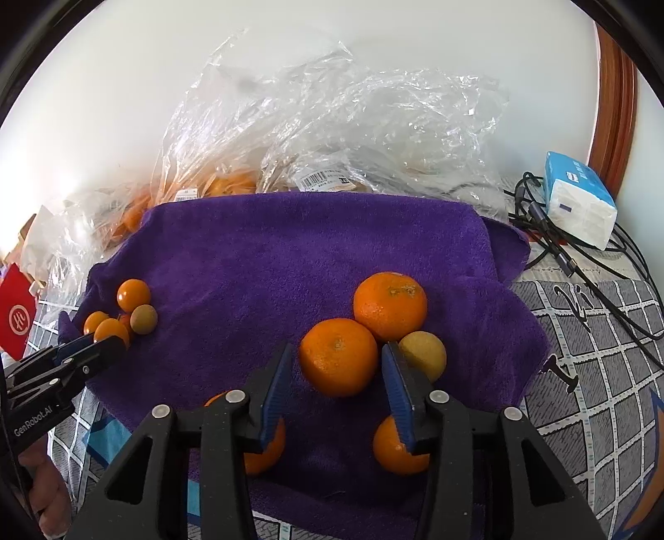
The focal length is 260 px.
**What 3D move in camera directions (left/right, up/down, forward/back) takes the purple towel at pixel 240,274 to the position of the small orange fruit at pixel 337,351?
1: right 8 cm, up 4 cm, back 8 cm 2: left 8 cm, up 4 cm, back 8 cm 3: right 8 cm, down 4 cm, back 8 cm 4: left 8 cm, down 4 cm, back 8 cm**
3

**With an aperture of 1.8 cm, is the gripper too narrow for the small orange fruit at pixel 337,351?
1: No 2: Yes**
2

